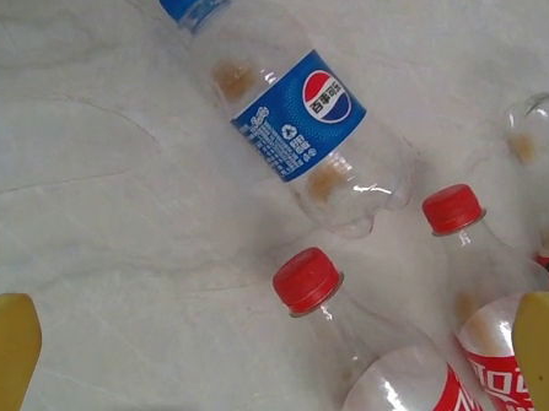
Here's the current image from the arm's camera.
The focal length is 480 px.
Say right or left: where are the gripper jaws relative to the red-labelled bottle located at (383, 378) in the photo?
left
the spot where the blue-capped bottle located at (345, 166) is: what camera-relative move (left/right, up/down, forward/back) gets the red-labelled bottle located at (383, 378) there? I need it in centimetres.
left: 1.6 cm, up: 9.6 cm, forward: 1.0 cm
